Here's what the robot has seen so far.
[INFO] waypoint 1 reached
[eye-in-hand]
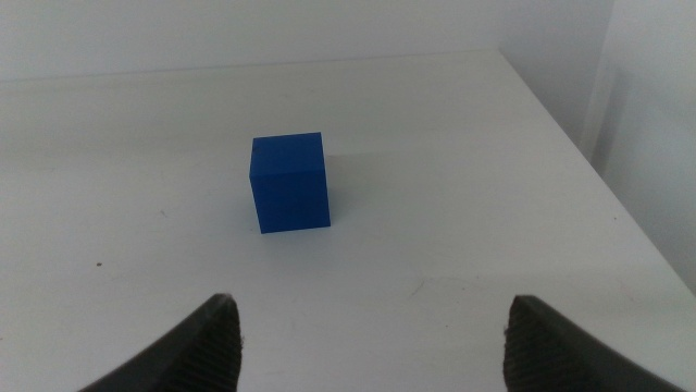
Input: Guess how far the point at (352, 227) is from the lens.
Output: 35.6 cm
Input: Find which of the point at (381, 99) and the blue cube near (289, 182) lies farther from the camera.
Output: the point at (381, 99)
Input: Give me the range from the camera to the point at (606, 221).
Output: 34.5 cm
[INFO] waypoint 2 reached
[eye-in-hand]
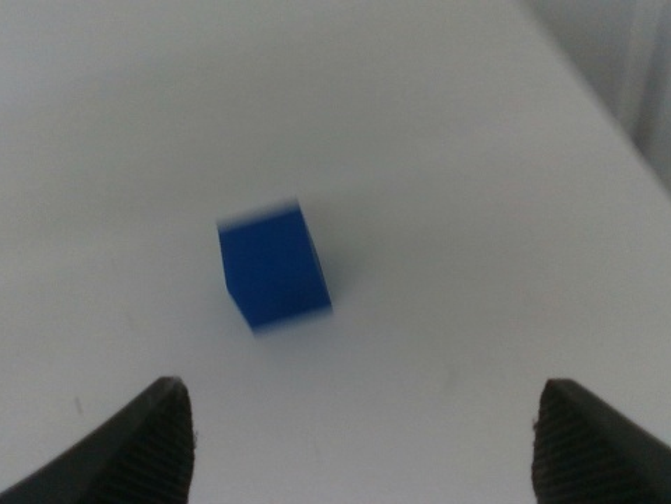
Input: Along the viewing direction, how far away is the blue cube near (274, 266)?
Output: 34.2 cm
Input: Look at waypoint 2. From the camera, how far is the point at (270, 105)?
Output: 51.2 cm
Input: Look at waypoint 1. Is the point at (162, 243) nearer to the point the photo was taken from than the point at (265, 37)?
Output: yes
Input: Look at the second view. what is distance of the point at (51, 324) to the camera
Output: 41.2 cm
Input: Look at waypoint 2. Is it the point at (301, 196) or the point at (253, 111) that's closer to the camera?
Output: the point at (301, 196)
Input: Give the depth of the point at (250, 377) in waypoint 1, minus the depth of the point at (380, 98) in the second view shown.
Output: -23.0 cm
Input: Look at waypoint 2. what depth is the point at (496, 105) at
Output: 46.1 cm
